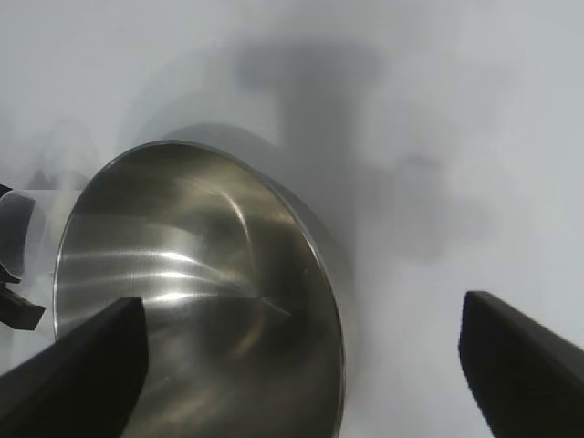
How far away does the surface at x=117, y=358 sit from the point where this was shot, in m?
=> Roughly 0.103m
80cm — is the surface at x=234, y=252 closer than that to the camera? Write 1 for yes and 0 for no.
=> 1
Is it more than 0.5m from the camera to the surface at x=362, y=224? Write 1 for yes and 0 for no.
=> 0
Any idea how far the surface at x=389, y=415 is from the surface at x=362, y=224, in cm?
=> Roughly 11.2cm
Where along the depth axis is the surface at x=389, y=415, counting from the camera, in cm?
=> Roughly 27.4cm
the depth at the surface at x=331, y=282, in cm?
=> Roughly 20.8cm
